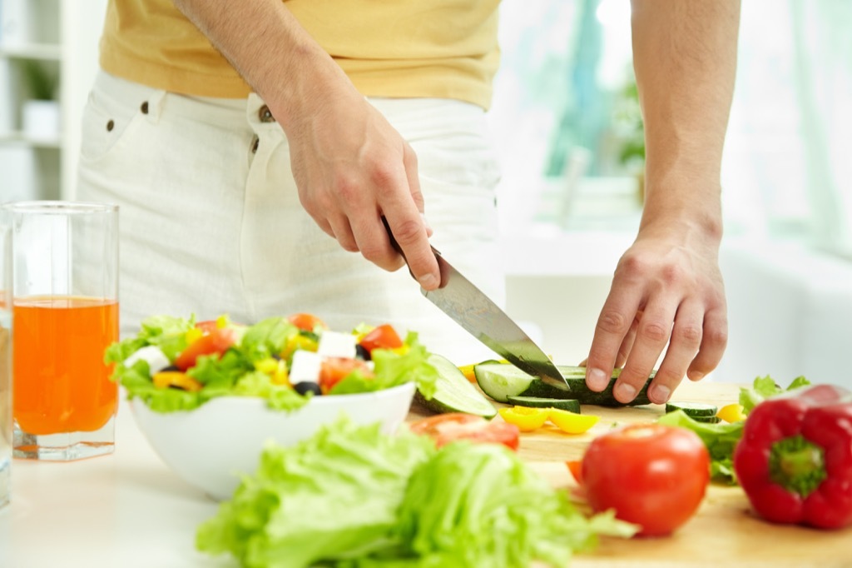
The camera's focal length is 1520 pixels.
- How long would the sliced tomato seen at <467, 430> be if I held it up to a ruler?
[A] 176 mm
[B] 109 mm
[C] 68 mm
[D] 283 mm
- C
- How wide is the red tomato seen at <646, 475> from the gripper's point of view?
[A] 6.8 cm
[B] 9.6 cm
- A
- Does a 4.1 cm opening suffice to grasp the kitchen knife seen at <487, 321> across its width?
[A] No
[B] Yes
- B
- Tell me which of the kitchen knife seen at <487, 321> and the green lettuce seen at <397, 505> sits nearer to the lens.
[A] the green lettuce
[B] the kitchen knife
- A
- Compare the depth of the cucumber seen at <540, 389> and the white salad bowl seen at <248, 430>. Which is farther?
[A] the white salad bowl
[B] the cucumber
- B
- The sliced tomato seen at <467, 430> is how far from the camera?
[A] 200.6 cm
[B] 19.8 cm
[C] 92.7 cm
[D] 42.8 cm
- C
